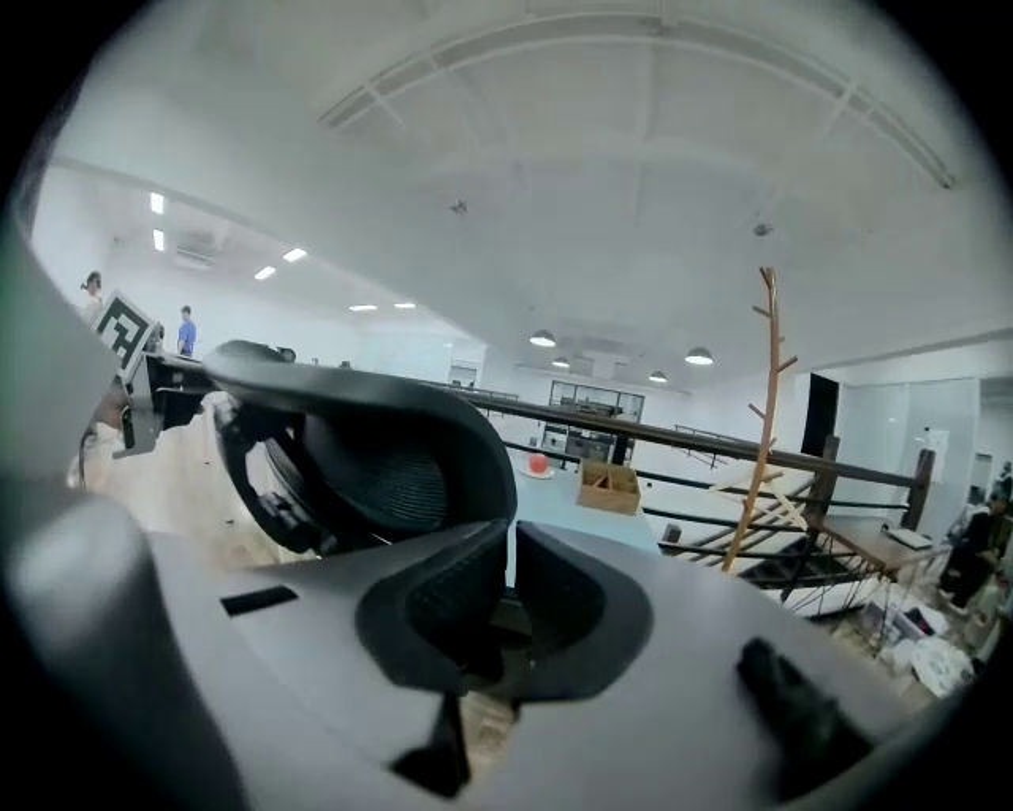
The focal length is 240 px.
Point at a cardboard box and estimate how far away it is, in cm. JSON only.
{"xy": [610, 485], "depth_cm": 73.9}
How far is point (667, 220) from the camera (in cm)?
246.2
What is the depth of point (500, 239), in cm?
375.0
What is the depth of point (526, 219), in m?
3.160
